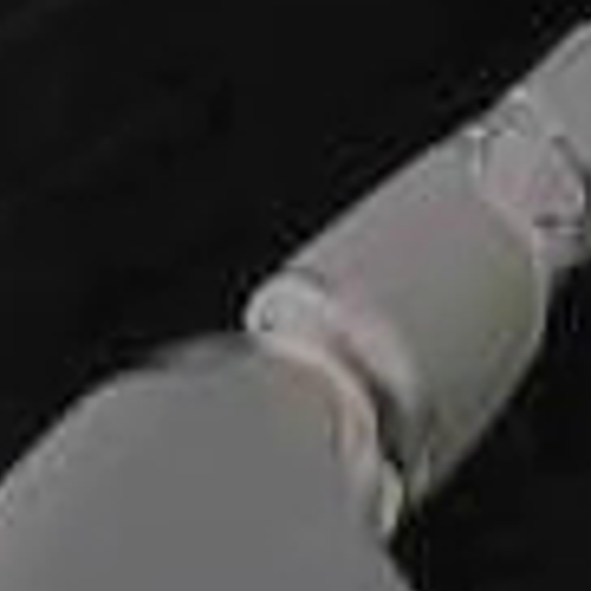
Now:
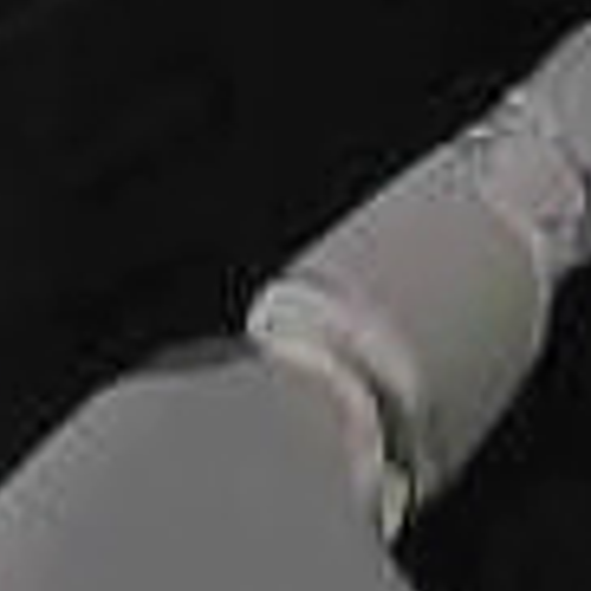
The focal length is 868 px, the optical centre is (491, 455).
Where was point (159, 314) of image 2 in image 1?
[157, 313]
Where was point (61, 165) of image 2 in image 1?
[61, 165]
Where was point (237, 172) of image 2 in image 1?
[236, 172]
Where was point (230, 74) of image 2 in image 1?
[229, 74]
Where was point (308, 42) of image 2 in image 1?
[307, 42]
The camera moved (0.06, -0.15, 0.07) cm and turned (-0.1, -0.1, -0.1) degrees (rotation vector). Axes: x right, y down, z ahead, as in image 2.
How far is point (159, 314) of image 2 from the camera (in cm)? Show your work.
Match in image 1: (157, 313)
Lens distortion: too large to triangulate
Estimated depth: about 95.7 cm
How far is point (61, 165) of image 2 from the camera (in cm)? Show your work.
Match in image 1: (61, 165)
Lens distortion: too large to triangulate
Estimated depth: about 104.7 cm
